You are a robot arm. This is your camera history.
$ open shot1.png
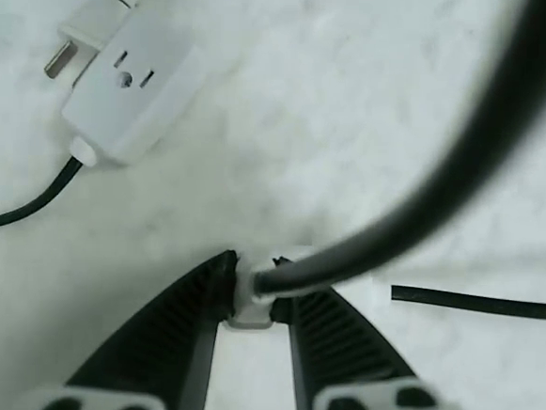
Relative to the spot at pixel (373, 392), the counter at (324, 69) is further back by 0.084 meters.
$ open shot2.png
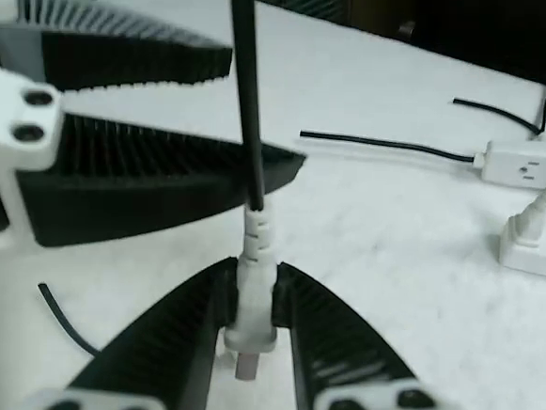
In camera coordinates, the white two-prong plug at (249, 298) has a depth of 0.124 meters.
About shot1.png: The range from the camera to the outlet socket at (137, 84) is 0.147 meters.
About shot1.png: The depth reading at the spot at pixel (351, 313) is 0.108 meters.
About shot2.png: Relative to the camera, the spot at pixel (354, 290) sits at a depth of 0.262 meters.
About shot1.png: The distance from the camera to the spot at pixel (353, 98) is 0.163 meters.
